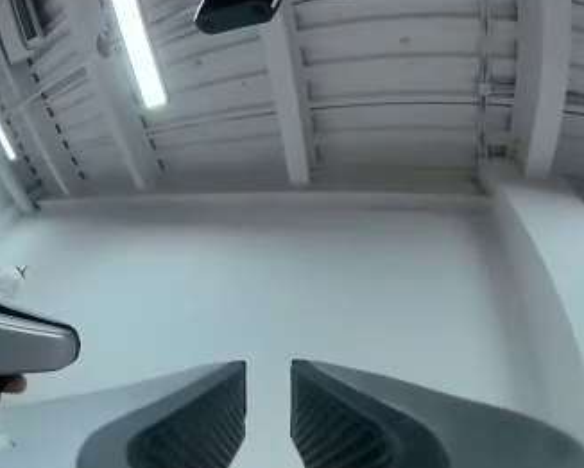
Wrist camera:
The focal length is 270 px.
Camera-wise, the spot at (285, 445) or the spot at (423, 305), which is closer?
spot at (285, 445)
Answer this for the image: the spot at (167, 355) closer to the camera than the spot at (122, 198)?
yes
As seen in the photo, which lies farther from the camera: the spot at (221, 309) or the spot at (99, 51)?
spot at (99, 51)
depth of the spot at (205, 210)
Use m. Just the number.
2.11
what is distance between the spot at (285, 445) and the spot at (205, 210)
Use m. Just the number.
1.74
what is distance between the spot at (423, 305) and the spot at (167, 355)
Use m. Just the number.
1.24
